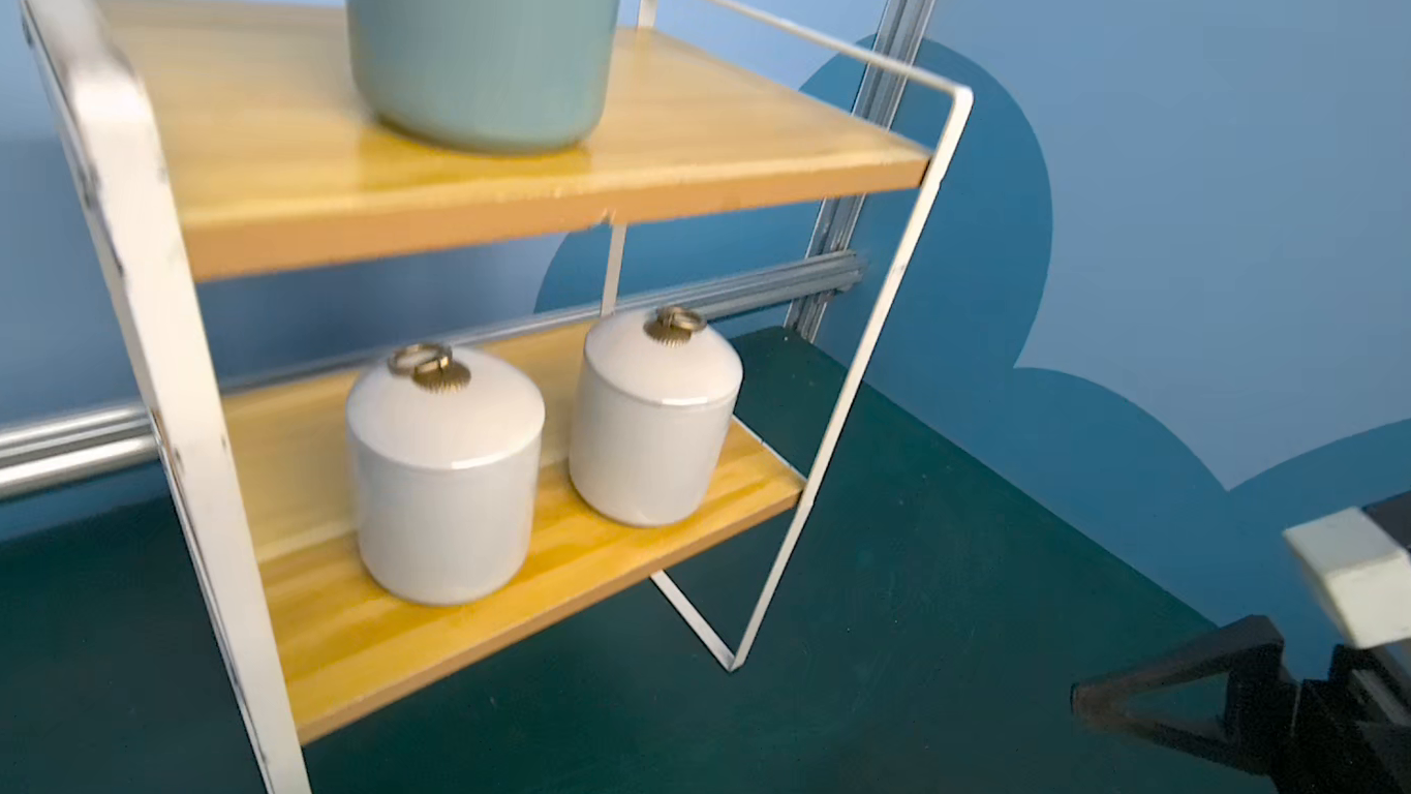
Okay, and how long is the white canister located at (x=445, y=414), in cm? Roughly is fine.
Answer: 10 cm
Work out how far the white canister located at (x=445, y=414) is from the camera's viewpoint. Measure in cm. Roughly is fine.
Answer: 25 cm
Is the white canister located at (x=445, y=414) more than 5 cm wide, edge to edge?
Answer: yes
